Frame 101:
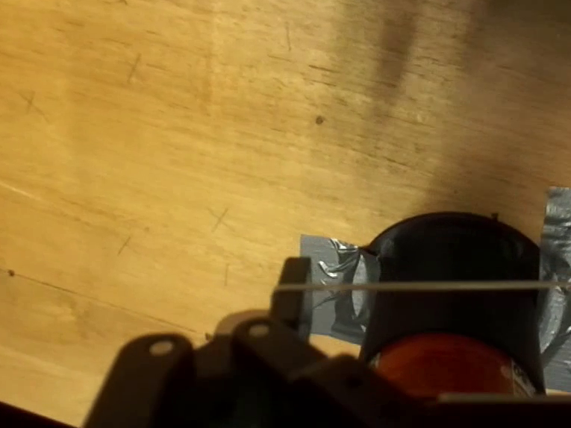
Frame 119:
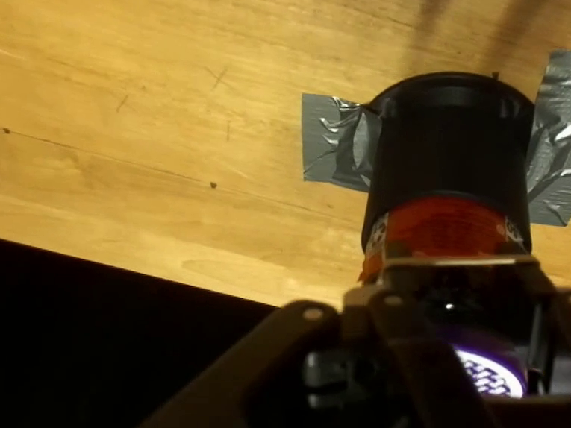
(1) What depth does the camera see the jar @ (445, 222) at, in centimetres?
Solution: 21.7 centimeters
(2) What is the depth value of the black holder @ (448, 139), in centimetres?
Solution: 24.7 centimeters
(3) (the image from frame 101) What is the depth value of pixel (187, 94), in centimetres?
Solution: 26.4 centimeters
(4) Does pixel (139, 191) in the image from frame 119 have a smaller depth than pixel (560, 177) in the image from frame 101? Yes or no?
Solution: No
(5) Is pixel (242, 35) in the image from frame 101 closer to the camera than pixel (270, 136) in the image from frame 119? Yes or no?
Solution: Yes
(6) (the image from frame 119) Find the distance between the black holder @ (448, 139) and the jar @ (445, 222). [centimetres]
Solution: 5.0 centimeters
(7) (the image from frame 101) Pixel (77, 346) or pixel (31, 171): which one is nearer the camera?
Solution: Pixel (31, 171)
